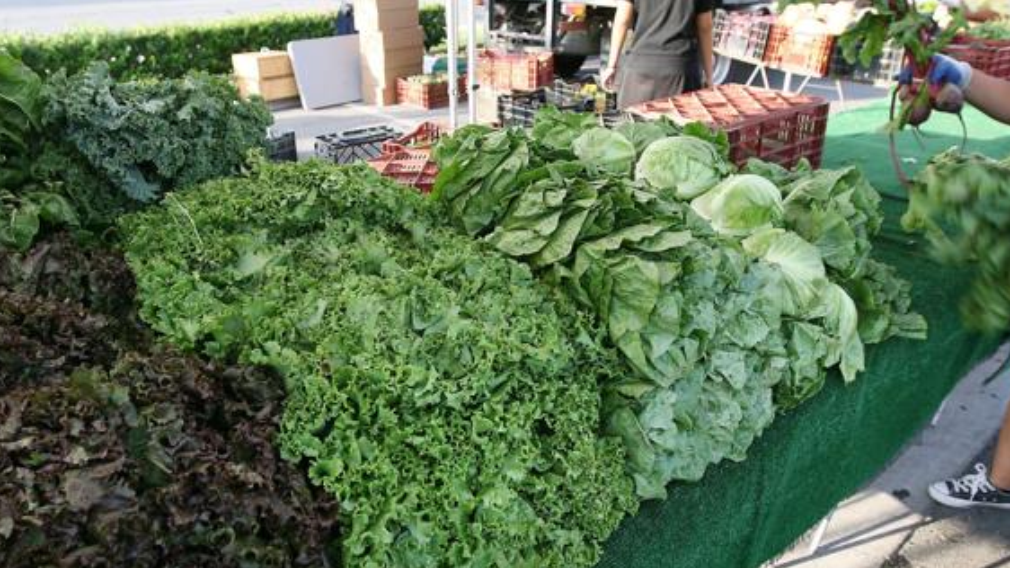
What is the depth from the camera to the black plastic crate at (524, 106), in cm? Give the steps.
Opposite edges: (497, 105), (546, 105)
Actual span parallel to the image plane ~ 37.4 cm
Span in the image = 546 - 497 = 49 px
Focal length ~ 760 px
Depth = focal length * actual span / span in the image = 760 * 37.4 / 49 = 580.1 cm
